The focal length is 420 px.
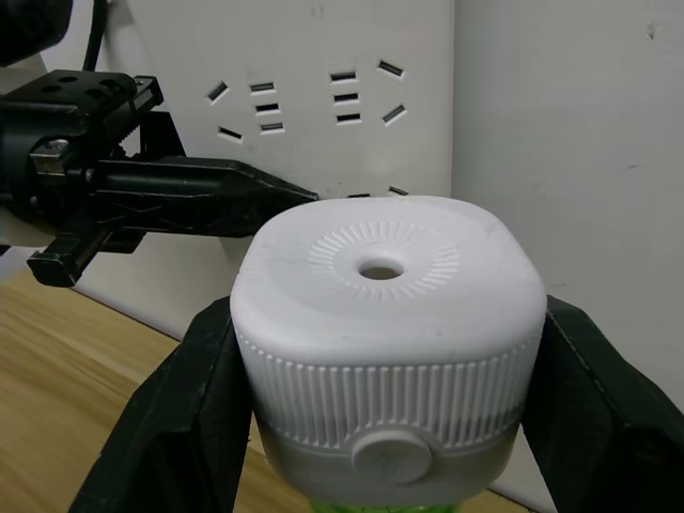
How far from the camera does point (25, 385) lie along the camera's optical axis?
1.272 feet

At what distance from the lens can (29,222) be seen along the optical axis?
127 millimetres

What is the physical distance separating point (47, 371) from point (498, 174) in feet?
1.45

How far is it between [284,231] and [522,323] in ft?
0.17

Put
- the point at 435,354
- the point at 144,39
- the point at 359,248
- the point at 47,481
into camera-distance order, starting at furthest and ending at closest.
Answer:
the point at 47,481
the point at 144,39
the point at 359,248
the point at 435,354

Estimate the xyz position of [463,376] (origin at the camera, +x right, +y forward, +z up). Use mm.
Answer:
(18, 63, -18)

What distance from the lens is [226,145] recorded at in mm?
137

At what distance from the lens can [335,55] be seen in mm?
118

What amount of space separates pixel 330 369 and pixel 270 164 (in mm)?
93

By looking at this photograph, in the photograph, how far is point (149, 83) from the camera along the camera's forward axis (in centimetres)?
15.5

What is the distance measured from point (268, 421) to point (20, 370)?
1.477 feet

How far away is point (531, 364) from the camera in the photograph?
0.232 feet

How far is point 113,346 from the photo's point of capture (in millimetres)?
417

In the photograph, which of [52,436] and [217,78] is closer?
[217,78]

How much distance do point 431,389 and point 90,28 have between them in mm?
277

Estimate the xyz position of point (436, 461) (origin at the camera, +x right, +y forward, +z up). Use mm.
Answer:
(16, 70, -35)

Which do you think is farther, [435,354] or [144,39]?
[144,39]

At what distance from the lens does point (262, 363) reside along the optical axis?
67mm

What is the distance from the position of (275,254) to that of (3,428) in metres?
0.42

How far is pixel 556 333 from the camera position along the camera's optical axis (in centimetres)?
7.3

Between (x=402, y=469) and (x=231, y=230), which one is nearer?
(x=402, y=469)

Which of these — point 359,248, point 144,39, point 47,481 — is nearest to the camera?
point 359,248

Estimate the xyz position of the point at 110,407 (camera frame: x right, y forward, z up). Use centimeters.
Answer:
(-20.6, 36.7, -13.5)
